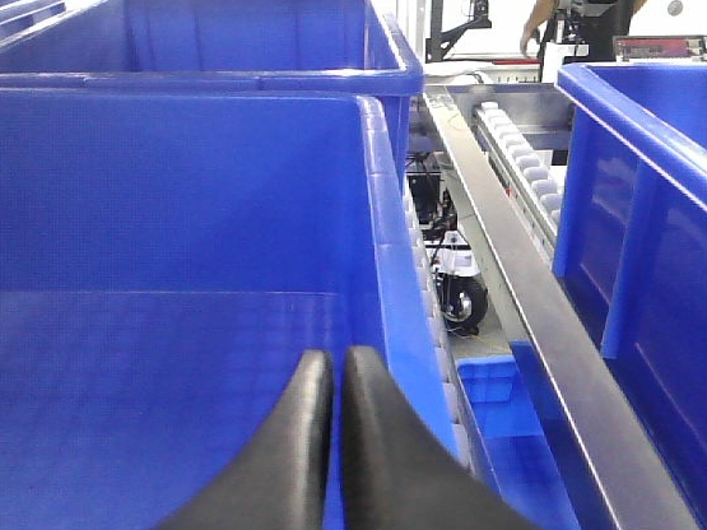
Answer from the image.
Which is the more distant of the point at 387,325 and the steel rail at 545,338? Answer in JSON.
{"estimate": "steel rail at 545,338"}
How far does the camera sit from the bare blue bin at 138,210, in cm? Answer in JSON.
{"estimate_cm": 44.6}
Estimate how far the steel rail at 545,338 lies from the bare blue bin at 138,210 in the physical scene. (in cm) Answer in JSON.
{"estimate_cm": 29.1}
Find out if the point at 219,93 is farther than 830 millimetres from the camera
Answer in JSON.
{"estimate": false}
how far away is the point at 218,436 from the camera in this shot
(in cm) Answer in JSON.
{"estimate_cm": 36.2}
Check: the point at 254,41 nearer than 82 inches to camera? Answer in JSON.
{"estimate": true}
